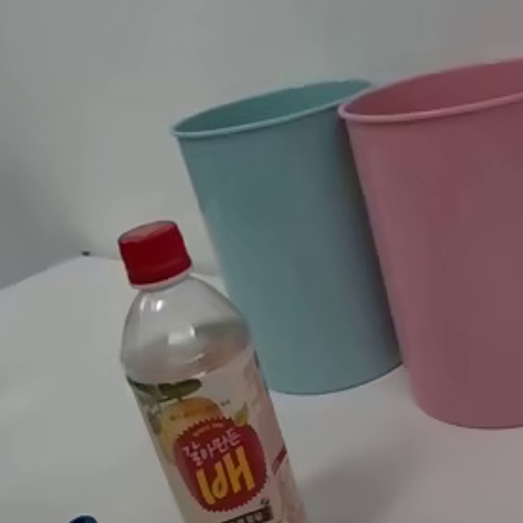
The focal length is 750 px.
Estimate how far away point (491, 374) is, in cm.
49.1
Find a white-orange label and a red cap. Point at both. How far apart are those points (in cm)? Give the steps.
White-orange label: at (229, 467), depth ≈ 38.9 cm
Red cap: at (155, 252), depth ≈ 35.4 cm
Gap in the image plane ≈ 11.3 cm
Depth gap = 38.9 - 35.4 = 3.5 cm
Distance = sqrt(gap in the image plane^2 + depth gap^2) = sqrt(11.3^2 + 3.5^2) = 11.8 cm
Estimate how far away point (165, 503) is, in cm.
51.2
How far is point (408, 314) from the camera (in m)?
0.509
